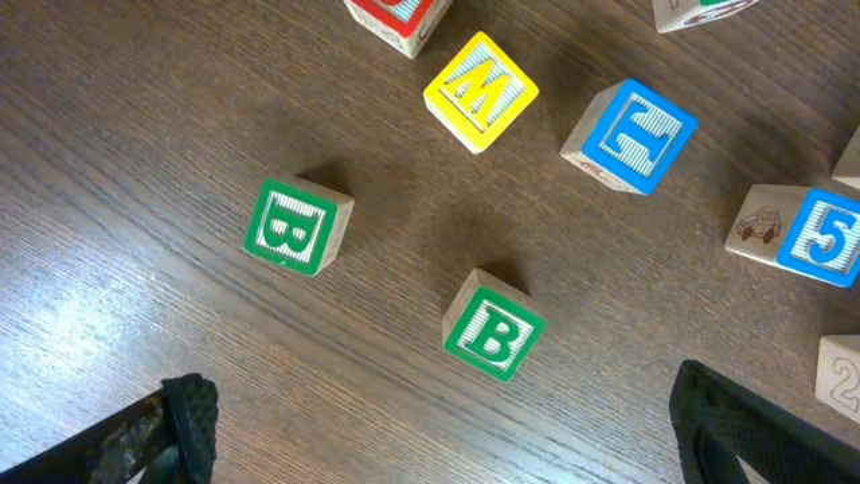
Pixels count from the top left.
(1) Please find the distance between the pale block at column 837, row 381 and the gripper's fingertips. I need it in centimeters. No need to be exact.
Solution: ~20 cm
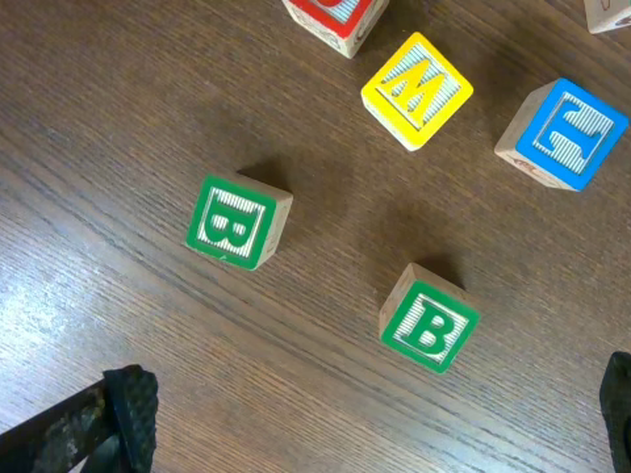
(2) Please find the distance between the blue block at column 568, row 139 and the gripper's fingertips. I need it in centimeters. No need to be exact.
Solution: ~12 cm
